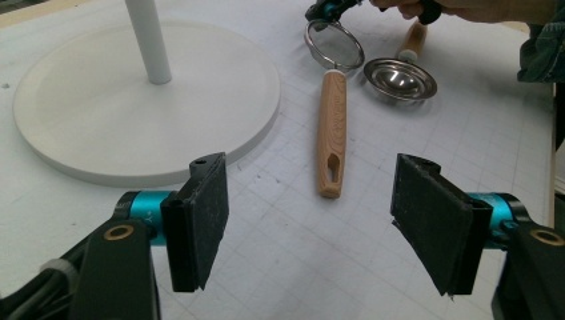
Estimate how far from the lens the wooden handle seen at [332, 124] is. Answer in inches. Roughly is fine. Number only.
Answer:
9
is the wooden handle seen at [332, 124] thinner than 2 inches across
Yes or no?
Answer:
yes
